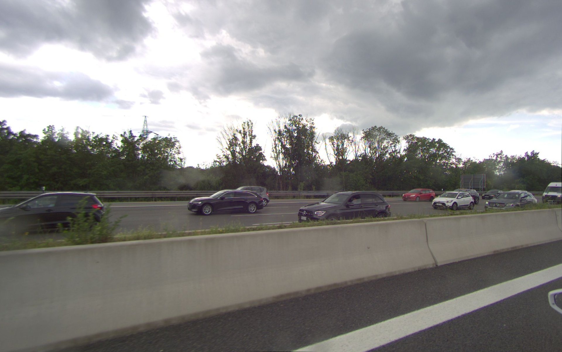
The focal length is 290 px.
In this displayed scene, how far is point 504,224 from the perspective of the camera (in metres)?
6.95

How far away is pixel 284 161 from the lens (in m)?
76.5

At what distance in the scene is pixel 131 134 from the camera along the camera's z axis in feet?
186

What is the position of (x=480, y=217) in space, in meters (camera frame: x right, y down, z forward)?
(4.40, 0.84, 6.42)

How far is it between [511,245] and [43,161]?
59269 mm

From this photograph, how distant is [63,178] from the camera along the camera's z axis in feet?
155

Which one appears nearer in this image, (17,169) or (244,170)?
(17,169)

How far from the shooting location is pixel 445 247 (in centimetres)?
556

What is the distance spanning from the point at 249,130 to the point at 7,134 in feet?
142

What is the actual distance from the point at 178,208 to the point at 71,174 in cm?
4079

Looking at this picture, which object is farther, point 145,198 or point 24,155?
point 24,155

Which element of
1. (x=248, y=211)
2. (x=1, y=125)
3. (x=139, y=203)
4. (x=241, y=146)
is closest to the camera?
(x=248, y=211)

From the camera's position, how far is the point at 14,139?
4746 cm

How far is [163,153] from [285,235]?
57746mm

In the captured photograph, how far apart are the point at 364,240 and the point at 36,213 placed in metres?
11.9

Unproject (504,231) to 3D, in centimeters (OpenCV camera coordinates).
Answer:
(528, 122, 687)

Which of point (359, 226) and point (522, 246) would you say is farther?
point (522, 246)

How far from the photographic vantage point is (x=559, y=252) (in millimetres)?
6038

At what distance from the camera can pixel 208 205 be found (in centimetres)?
1708

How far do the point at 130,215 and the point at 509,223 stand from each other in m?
15.8

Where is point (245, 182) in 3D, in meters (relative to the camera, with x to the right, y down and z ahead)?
(-8.67, 0.98, 66.00)

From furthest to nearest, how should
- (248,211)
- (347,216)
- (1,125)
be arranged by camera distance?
(1,125), (248,211), (347,216)

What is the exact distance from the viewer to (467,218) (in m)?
6.13
